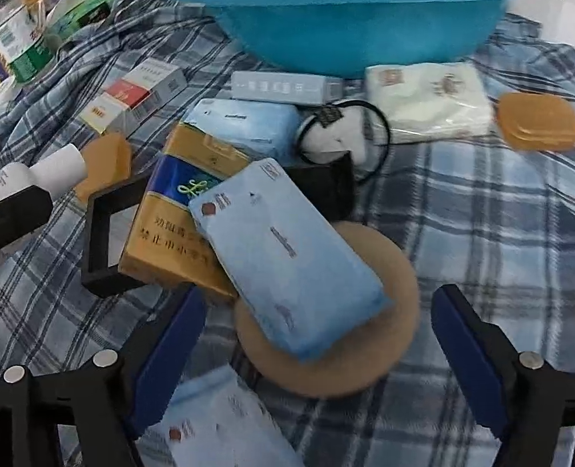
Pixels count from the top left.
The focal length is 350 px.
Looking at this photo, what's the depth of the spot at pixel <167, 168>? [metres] Looks like 0.161 m.
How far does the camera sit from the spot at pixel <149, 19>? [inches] Looks like 12.4 in.
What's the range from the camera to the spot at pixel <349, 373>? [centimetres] About 13.0 cm from the camera.
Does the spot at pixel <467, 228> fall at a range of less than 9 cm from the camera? no
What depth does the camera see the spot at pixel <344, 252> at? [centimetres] Estimated at 12.7 cm.
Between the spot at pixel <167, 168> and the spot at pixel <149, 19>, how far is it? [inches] Close to 10.7 in.
